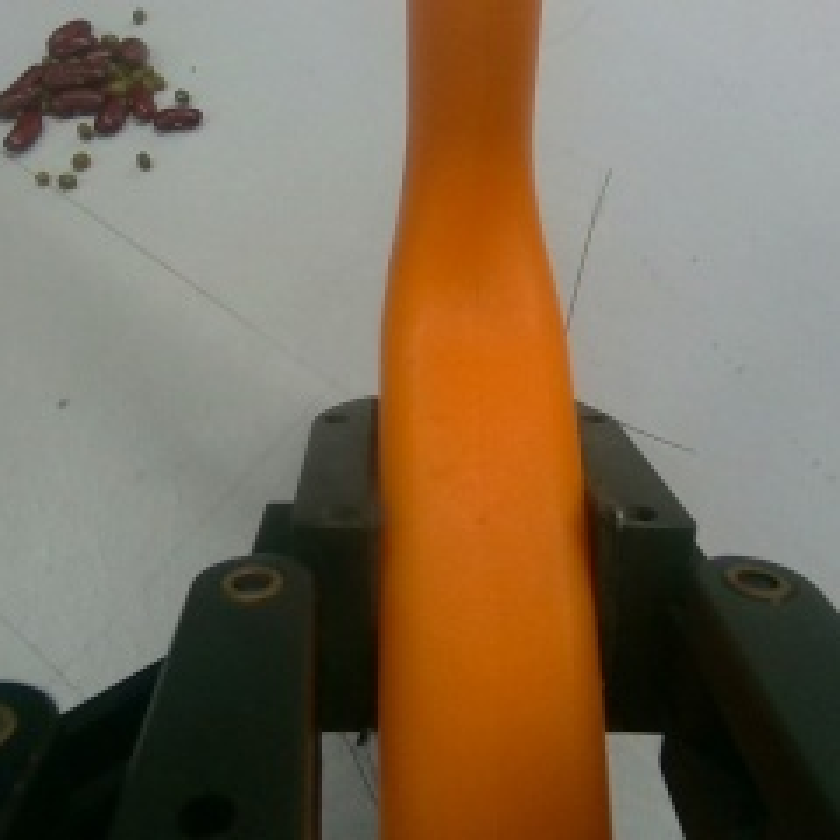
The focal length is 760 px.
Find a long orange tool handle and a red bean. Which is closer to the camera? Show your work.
Long orange tool handle: pixel (491, 684), depth ≈ 7.2 cm
Red bean: pixel (22, 134), depth ≈ 23.2 cm
Compare the depths: 7.2 < 23.2
Closer to the camera: long orange tool handle
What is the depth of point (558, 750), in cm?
7.0
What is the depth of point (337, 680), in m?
0.08
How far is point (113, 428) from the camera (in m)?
0.19
